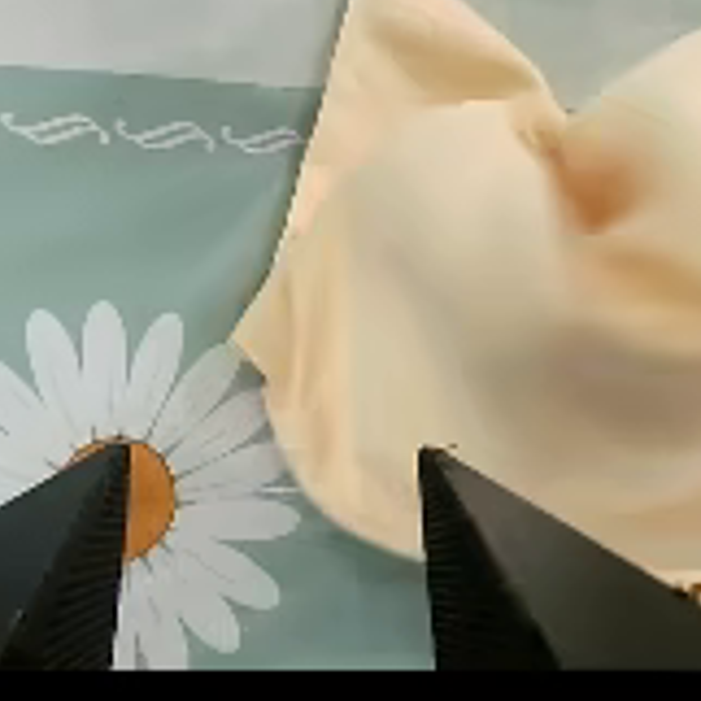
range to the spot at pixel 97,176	0.312 meters
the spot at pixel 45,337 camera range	0.303 meters
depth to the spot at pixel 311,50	0.346 meters
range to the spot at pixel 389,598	0.350 meters
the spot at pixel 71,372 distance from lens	0.306 meters
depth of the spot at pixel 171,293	0.321 meters
